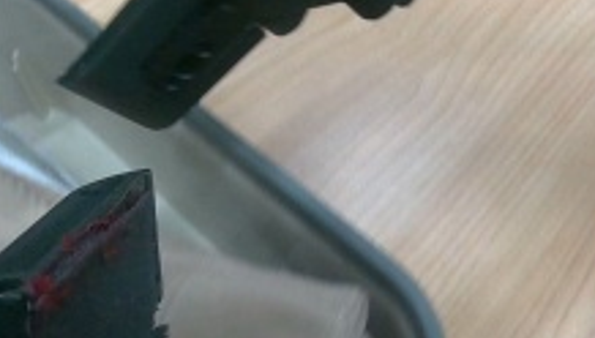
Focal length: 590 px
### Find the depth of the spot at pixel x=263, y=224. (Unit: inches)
7.9 inches.

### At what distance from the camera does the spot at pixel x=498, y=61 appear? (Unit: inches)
12.7 inches.

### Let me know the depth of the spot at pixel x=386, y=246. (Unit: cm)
26.1 centimeters.

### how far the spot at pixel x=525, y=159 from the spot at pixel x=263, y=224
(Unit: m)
0.150 meters.

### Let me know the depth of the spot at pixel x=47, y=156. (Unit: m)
0.297 meters.

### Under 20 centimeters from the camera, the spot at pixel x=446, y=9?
No.

